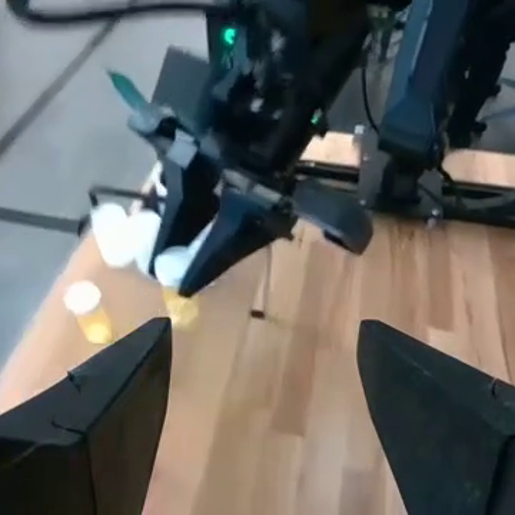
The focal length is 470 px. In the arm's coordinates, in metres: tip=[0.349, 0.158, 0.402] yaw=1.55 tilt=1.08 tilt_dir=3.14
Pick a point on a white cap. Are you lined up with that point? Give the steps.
White cap: at (83, 293)
Going straight down, the gripper lands: below the picture
Error right in the picture ≈ -0.142 m
Error up in the picture ≈ 0.177 m
Picture right, in the arm's axes = (cos(yaw), sin(yaw)) = (cos(1.55), sin(1.55)) = (0.021, 1.000)
Picture up, in the arm's axes = (-sin(yaw), cos(yaw)) = (-1.000, 0.021)
Move = error right * picture right + error up * picture up = -0.142 * (0.021, 1.000) + 0.177 * (-1.000, 0.021) = (-0.180, -0.138) m
New position = tip + move = (0.349, 0.158) + (-0.180, -0.138) = (0.169, 0.020) m
Distance to move = sqrt((-0.180)^2 + (-0.138)^2) = 0.227 m
Lined up (within 0.02 m)? 0.227 >= 0.02, so no
